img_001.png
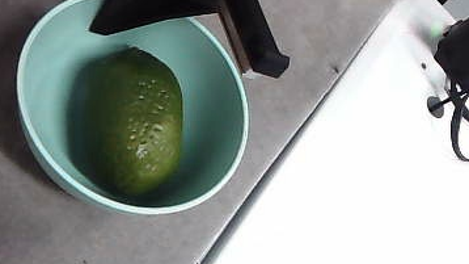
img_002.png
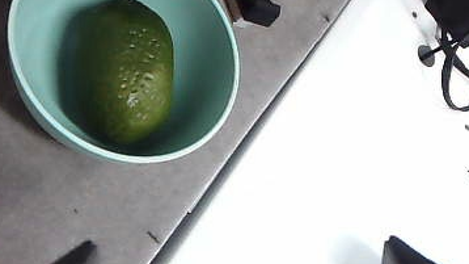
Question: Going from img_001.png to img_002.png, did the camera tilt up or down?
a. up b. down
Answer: b.

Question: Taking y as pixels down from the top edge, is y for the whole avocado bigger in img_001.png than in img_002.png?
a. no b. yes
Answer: b.

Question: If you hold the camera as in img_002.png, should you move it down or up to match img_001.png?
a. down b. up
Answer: b.

